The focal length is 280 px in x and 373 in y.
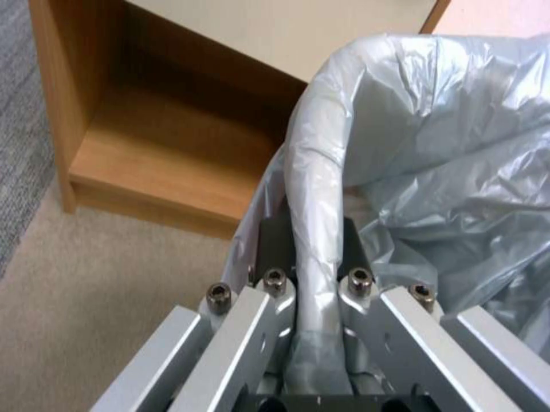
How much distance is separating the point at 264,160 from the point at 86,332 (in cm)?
35.5

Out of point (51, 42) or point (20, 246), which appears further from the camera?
point (20, 246)

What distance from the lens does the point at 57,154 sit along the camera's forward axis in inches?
14.27

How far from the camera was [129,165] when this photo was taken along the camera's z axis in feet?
1.398

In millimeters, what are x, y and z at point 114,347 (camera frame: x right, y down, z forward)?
(-210, 138, 364)

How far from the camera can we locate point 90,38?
0.380 m

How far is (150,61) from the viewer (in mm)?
566

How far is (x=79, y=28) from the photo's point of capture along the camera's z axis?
344 mm

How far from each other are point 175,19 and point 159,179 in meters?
0.211

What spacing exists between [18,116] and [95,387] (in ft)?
1.246

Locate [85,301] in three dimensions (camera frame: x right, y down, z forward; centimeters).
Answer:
(-25.6, 9.6, 37.7)

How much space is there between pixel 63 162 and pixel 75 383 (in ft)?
0.694

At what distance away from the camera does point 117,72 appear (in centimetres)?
51.2

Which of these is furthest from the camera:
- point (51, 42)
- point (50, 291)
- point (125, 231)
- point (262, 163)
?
point (262, 163)

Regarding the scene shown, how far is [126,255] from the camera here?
1.405ft

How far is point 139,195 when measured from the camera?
414 mm

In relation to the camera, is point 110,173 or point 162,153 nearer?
point 110,173

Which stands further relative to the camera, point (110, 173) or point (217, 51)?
point (217, 51)

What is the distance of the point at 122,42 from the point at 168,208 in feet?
0.888

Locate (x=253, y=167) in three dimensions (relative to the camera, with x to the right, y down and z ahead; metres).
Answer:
(-0.041, -0.056, 0.536)

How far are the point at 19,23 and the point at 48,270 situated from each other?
0.456 meters

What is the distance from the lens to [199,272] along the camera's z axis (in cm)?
46.1

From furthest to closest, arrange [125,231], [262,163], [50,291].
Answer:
1. [262,163]
2. [125,231]
3. [50,291]
